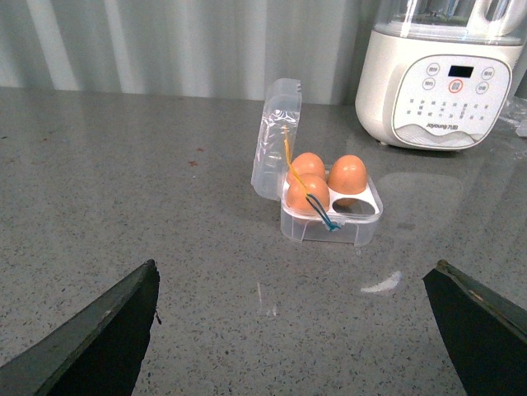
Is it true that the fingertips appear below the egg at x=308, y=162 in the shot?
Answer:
yes
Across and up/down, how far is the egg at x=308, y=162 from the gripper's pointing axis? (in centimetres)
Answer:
right by 4 centimetres; down by 7 centimetres
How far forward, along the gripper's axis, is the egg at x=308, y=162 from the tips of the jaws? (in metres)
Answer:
approx. 0.24 metres
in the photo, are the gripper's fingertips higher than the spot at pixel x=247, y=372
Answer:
yes
